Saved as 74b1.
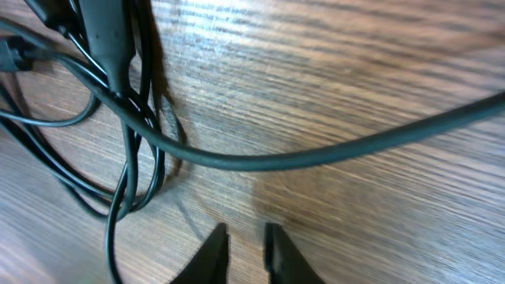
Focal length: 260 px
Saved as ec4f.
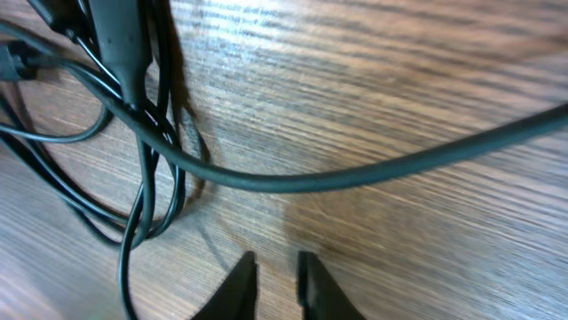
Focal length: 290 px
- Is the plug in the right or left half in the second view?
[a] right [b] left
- b
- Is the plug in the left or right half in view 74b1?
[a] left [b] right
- a
